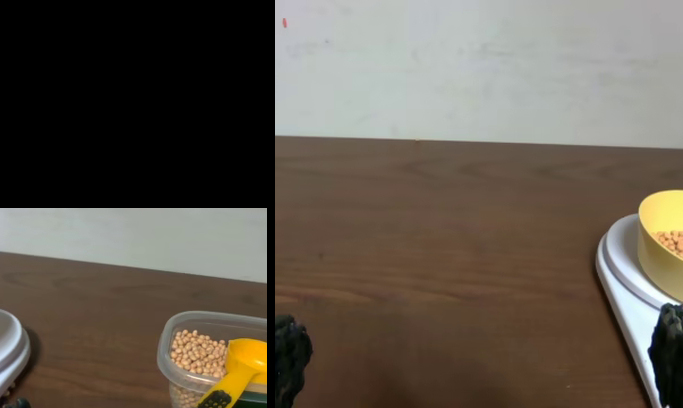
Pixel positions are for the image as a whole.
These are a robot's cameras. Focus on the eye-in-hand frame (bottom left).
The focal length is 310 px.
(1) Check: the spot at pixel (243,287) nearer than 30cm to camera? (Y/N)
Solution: N
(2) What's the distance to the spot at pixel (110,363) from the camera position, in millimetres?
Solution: Estimated at 376mm.
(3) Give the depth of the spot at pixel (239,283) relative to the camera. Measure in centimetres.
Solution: Maybe 58.1cm.
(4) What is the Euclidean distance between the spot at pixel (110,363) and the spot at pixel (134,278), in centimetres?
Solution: Around 24.9cm.
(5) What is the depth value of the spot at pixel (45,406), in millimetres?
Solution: Around 320mm.
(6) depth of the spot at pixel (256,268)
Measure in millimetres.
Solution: Roughly 581mm.
